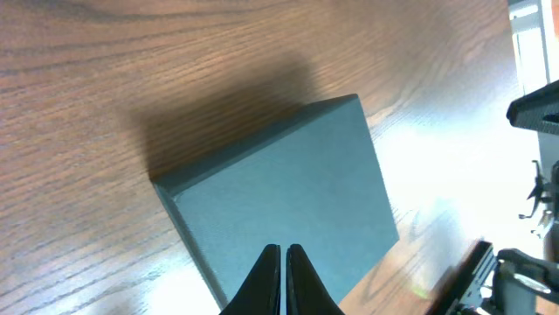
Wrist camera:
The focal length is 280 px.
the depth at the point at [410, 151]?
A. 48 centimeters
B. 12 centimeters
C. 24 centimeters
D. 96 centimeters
A
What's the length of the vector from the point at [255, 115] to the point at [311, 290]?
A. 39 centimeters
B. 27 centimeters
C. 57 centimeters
B
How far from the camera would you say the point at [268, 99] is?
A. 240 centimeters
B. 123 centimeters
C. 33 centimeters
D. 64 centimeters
C
